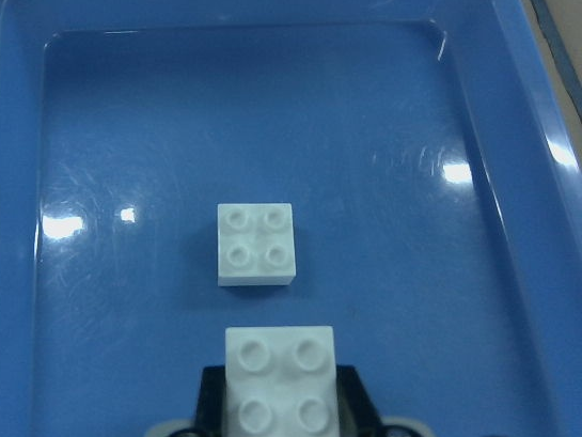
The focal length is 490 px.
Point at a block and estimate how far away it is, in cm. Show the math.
Position in the image: (281, 394)
Opposite edges: (227, 386), (334, 384)
Span in pixels = √((334 − 227)² + (386 − 384)²) = 107 px
Real span ≈ 3.1 cm
Distance = focal length × real span / span in pixels = 490 × 3.1 / 107 = 14.2 cm
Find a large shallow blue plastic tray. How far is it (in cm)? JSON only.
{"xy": [374, 95], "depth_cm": 25.7}
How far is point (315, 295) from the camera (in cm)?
22.0
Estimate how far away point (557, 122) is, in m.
0.221
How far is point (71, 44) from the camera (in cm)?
25.6
